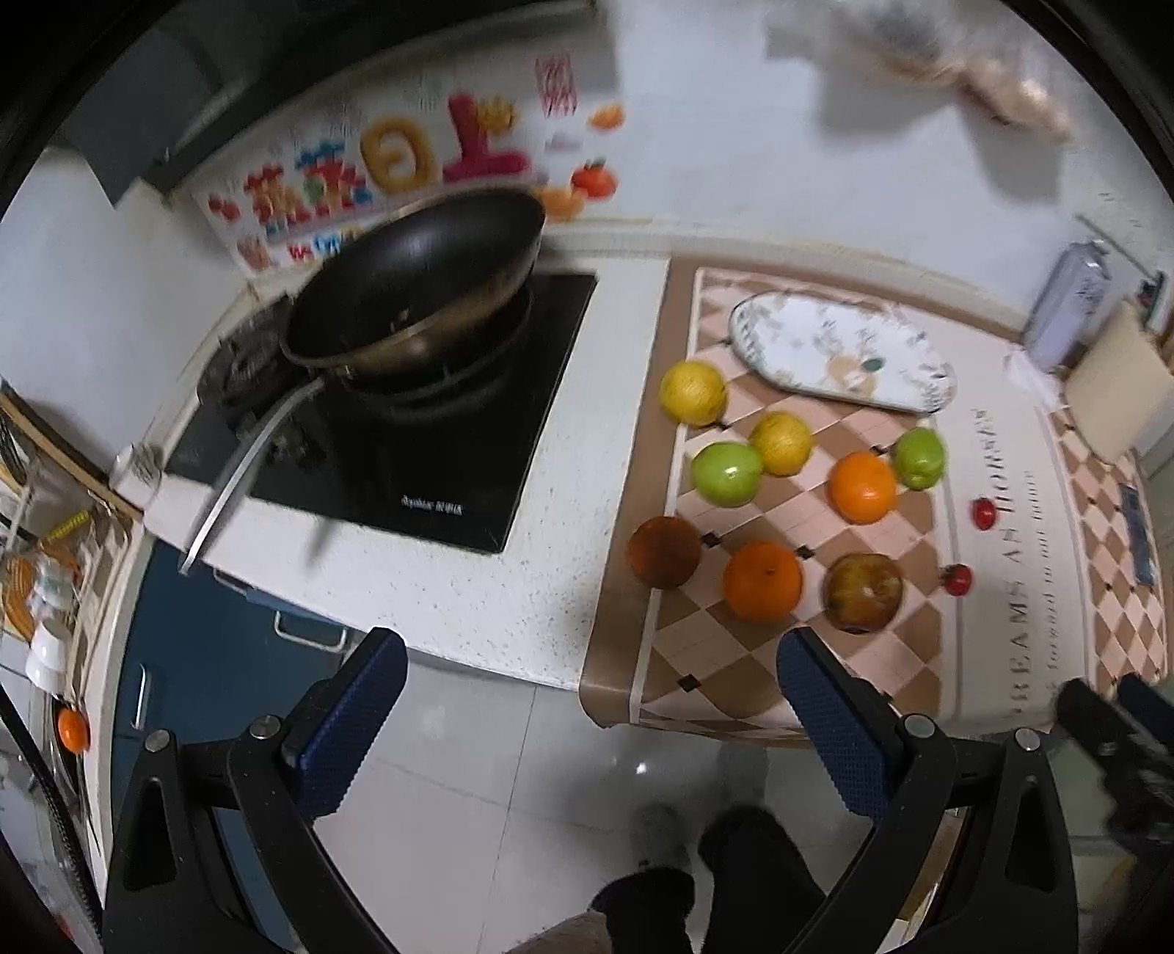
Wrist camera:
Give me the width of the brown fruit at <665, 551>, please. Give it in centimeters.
5.8 cm
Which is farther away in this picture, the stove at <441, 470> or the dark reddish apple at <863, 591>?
the stove
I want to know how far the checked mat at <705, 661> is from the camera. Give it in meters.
0.323 m
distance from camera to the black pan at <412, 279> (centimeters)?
49.5 cm
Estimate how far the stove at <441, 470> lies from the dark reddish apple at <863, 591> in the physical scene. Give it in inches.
15.4 in
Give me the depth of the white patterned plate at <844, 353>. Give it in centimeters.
43.9 cm
